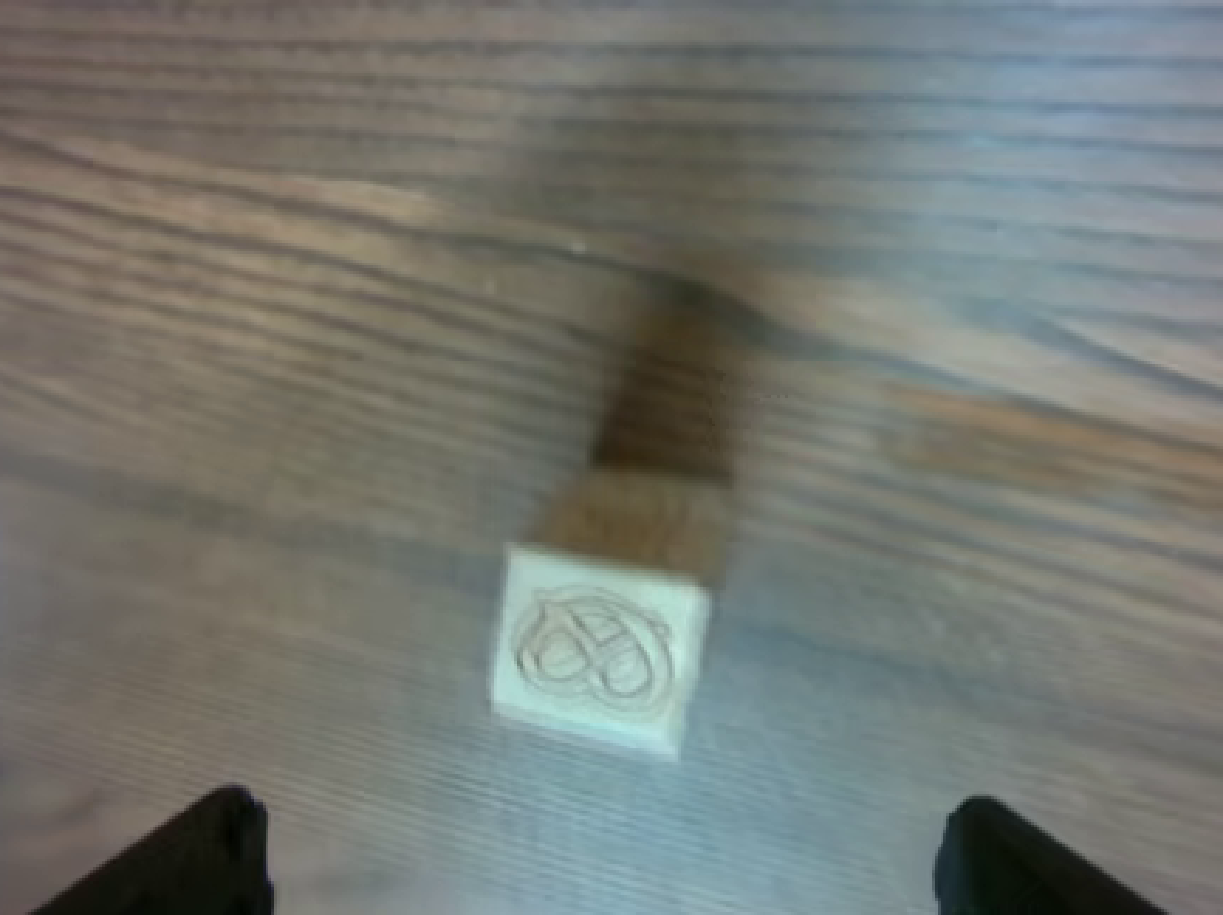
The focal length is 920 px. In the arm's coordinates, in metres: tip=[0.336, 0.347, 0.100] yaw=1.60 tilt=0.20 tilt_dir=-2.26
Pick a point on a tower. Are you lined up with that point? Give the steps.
Tower: at (600, 650)
Where the gripper would land: (669, 667)
Error right in the image: about -0.010 m
Error up in the image: about 0.002 m
Image right, in the arm's axes = (cos(yaw), sin(yaw)) = (cos(1.60), sin(1.60)) = (-0.029, 1.000)
Image up, in the arm's axes = (-sin(yaw), cos(yaw)) = (-1.000, -0.029)
Move = error right * image right + error up * image up = -0.010 * (-0.029, 1.000) + 0.002 * (-1.000, -0.029) = (-0.002, -0.010) m
Goal = tip + move = (0.336, 0.347) + (-0.002, -0.010) = (0.334, 0.337) m
Length of the move = sqrt((-0.002)^2 + (-0.010)^2) = 0.010 m
Lined up (within 0.02 m)? 0.010 < 0.02, so yes
